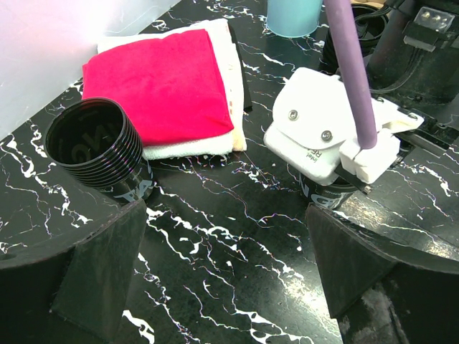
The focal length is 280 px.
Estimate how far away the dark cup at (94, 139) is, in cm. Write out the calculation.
True span: about 13.9 cm
Edge pixels: (61, 114), (153, 184)
Span in the image = sqrt((153 - 61)^2 + (184 - 114)^2) = 116 px
Depth = focal length * true span / span in the image = 280 * 13.9 / 116 = 33.6 cm
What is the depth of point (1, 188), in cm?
43.1
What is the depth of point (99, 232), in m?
0.10
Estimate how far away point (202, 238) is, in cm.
37.0
